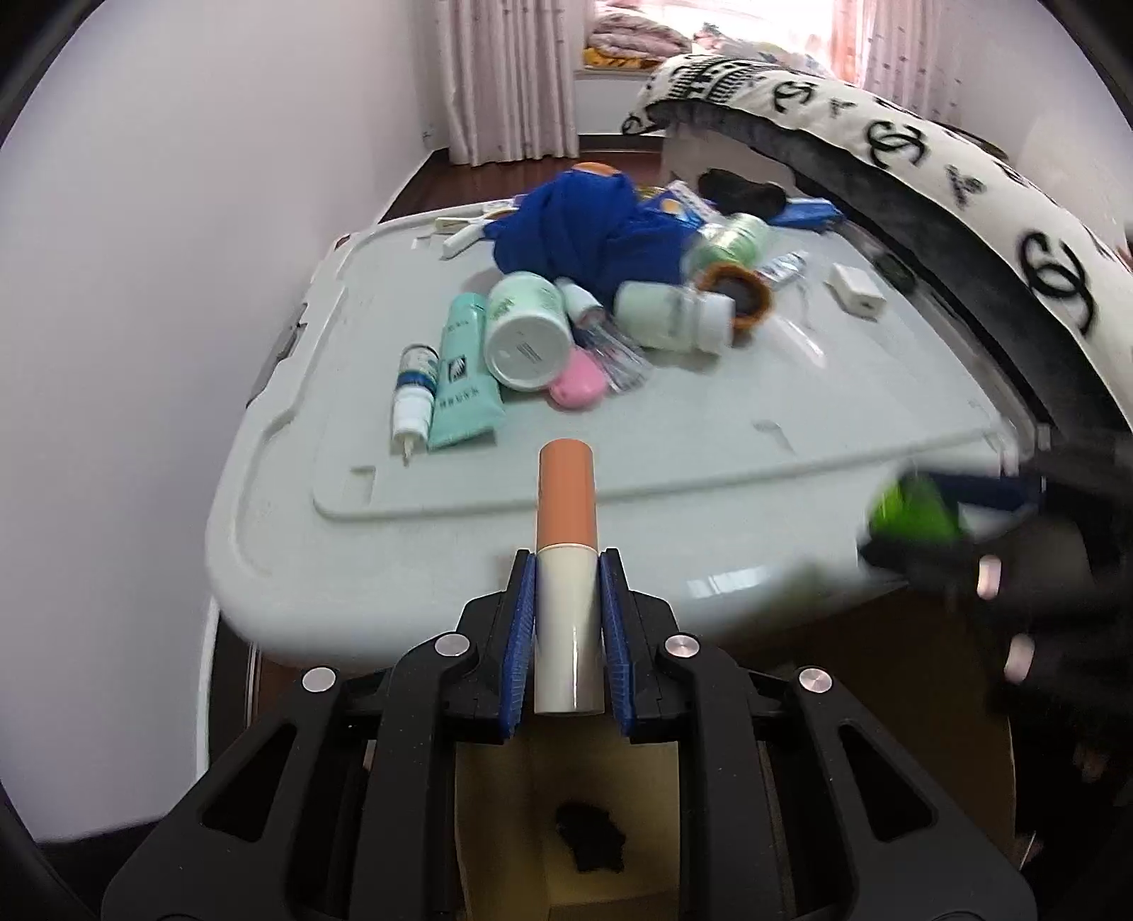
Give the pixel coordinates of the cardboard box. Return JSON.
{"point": [566, 800]}
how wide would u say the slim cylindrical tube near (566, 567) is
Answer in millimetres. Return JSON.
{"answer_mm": 16}
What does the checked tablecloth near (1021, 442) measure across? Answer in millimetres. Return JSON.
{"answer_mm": null}
